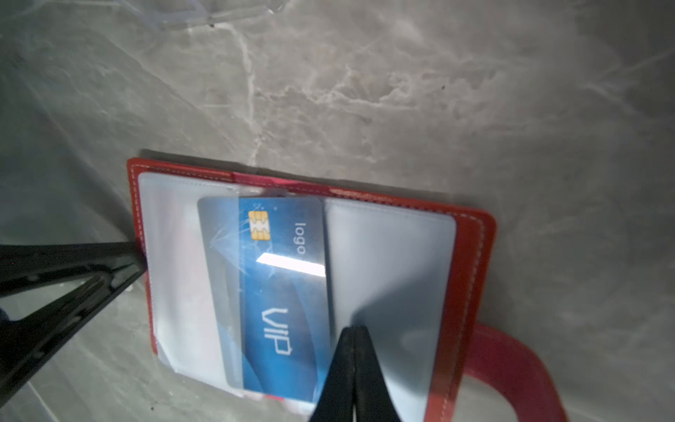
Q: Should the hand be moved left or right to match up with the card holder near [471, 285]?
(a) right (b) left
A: (a)
